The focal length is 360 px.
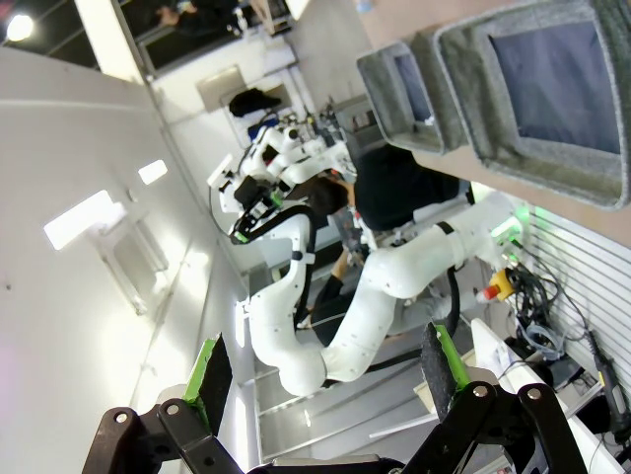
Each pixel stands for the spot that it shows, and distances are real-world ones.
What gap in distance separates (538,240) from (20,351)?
212.9 cm

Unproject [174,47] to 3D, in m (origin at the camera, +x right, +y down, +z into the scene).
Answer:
(-2.412, -3.399, 5.195)

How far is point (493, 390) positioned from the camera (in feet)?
0.29

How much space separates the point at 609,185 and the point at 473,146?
22.5 cm

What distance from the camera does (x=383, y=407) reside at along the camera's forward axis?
3.58m

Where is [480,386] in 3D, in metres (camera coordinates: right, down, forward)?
(0.049, 0.041, 0.093)

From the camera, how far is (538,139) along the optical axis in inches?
17.17

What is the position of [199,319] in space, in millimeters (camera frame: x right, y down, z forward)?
(-1248, 785, 3721)

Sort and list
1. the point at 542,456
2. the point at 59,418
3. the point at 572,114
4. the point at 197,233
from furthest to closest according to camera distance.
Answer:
1. the point at 197,233
2. the point at 59,418
3. the point at 572,114
4. the point at 542,456

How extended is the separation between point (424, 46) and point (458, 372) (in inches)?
22.47

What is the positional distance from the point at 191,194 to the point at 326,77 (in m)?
2.85

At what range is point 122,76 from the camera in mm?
4900

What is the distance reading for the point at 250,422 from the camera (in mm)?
3449

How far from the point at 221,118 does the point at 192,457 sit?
622.1cm

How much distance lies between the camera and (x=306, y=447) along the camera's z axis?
3297mm

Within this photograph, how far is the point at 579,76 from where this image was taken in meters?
0.30

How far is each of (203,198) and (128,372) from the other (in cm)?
425.8

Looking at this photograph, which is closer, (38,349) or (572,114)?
(572,114)

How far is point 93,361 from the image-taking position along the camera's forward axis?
6.043 ft

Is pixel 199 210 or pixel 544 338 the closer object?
pixel 544 338

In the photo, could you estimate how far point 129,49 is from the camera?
480.4cm

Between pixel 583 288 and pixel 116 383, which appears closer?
pixel 583 288

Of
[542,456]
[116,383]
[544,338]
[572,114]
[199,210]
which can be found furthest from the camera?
[199,210]
